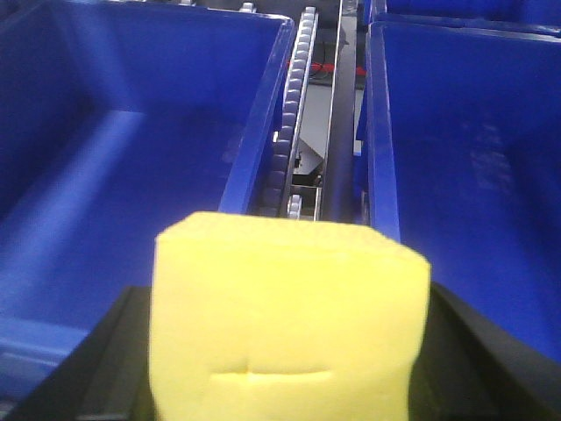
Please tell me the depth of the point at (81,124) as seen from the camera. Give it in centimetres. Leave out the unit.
67.0
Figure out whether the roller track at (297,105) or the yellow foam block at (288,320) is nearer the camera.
yellow foam block
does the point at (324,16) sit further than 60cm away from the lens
yes
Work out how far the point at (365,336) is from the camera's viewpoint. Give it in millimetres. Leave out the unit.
78
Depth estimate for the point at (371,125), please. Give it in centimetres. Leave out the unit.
41.0
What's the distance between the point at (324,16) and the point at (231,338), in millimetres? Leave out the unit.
1089
